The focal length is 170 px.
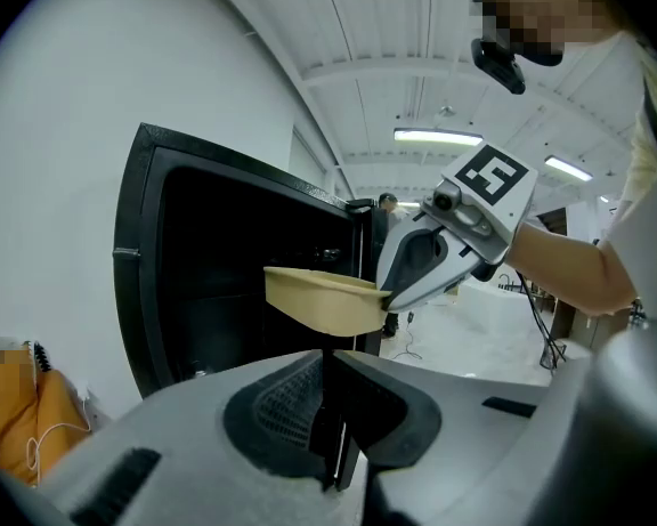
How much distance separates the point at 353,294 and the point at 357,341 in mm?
272

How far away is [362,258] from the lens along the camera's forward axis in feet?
1.16

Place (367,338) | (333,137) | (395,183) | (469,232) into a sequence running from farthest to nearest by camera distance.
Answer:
(395,183), (333,137), (367,338), (469,232)

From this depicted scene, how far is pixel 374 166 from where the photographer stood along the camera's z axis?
10.672ft

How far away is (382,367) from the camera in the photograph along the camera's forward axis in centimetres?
7.7

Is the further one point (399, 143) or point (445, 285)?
point (399, 143)

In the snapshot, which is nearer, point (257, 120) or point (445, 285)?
point (445, 285)

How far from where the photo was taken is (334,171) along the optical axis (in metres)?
3.35

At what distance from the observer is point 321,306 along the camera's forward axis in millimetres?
138

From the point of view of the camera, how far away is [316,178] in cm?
295.7

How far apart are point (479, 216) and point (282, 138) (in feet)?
6.22

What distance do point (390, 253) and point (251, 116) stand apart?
60.84 inches

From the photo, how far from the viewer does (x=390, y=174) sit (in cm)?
356.6

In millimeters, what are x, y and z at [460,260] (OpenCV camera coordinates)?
(122, -3, 138)

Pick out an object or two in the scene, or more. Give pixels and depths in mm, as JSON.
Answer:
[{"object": "container", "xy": [318, 296], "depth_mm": 139}]

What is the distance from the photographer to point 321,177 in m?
3.19

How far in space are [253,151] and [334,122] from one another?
1738 millimetres

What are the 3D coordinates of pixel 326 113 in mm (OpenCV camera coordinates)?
(-15, -2080, 1965)
